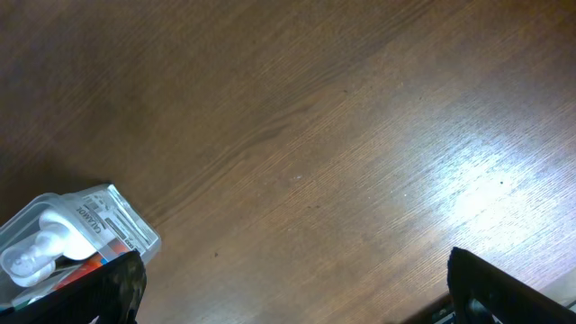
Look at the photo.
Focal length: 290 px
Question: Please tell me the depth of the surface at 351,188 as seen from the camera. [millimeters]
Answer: About 371 millimeters.

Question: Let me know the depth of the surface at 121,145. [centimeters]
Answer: I'd estimate 37.2 centimeters.

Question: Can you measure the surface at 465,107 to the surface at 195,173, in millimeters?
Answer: Close to 342 millimeters.

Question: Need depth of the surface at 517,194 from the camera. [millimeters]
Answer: The depth is 365 millimeters.

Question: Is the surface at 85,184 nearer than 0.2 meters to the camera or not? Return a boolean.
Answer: False

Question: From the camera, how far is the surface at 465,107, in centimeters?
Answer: Estimated at 34.7 centimeters.

